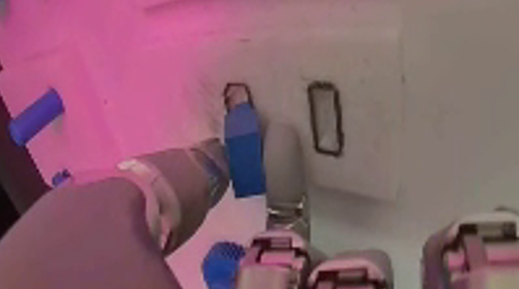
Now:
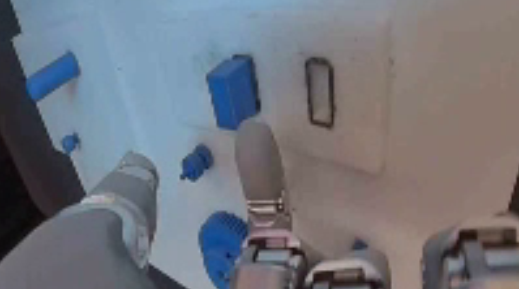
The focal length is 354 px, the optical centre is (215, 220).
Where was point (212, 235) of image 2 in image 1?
[215, 267]
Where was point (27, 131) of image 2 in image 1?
[17, 169]
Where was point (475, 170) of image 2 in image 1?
[497, 188]
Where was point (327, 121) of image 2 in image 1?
[334, 148]
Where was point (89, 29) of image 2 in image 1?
[71, 65]
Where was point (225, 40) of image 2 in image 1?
[217, 68]
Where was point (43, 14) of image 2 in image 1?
[22, 51]
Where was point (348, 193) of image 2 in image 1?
[359, 220]
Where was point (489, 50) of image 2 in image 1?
[511, 61]
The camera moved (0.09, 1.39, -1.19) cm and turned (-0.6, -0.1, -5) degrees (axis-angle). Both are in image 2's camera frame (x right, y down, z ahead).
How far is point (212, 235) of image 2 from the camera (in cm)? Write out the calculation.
Same point in image 1: (215, 267)
Lens distortion: too large to triangulate
Depth by eye: about 23.2 cm
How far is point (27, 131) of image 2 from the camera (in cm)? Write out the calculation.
Same point in image 1: (17, 169)
Lens distortion: too large to triangulate
Depth by eye: about 42.3 cm
